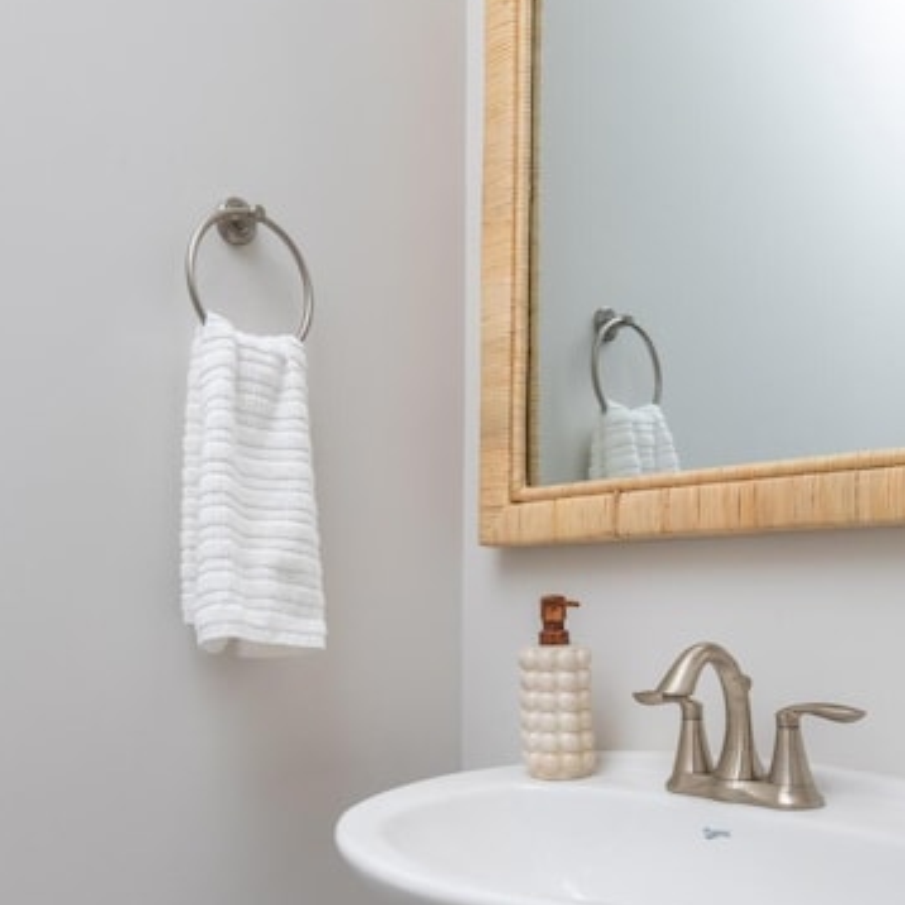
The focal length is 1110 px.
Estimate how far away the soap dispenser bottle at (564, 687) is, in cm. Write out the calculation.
Edge pixels: (551, 593), (561, 781)
True size ≈ 19.0 cm
Size in the image = √((561 - 551)² + (781 - 593)²) = 188 px
Distance from the camera = focal length × true size / size in the image = 1110 × 19.0 / 188 = 112.2 cm
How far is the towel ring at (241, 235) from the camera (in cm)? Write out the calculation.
Edge pixels: (227, 199), (306, 340)
True size ≈ 16.6 cm
Size in the image = √((306 - 227)² + (340 - 199)²) = 162 px
Distance from the camera = focal length × true size / size in the image = 1110 × 16.6 / 162 = 113.7 cm
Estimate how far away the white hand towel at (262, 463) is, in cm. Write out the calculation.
Edge pixels: (253, 332), (251, 652)
True size ≈ 31.0 cm
Size in the image = √((253 - 251)² + (652 - 332)²) = 320 px
Distance from the camera = focal length × true size / size in the image = 1110 × 31.0 / 320 = 107.5 cm
